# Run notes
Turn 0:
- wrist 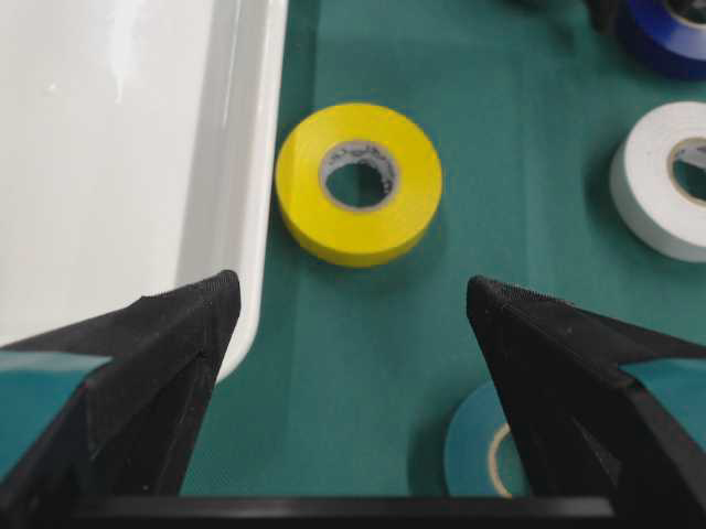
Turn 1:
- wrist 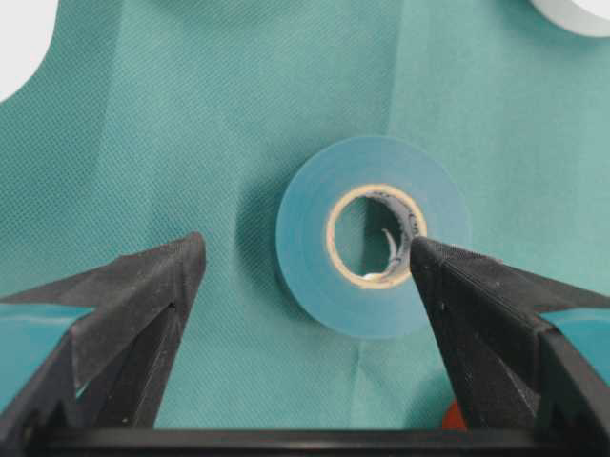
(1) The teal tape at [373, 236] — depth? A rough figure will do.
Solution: ~0.23 metres
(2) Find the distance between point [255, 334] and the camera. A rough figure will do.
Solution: ~0.22 metres
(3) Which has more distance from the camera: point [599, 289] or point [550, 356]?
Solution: point [599, 289]
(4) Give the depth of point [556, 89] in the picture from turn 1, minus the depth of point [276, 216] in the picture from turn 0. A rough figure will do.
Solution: -0.07 metres
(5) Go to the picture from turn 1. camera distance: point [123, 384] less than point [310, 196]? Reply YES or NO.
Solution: YES
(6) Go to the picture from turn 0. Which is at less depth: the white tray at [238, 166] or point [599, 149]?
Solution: the white tray at [238, 166]
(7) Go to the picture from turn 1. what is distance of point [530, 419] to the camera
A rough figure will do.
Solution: ~0.12 metres
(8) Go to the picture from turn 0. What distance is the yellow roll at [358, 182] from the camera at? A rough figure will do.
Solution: ~0.33 metres
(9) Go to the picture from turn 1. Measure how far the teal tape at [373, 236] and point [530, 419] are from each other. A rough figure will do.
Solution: ~0.12 metres
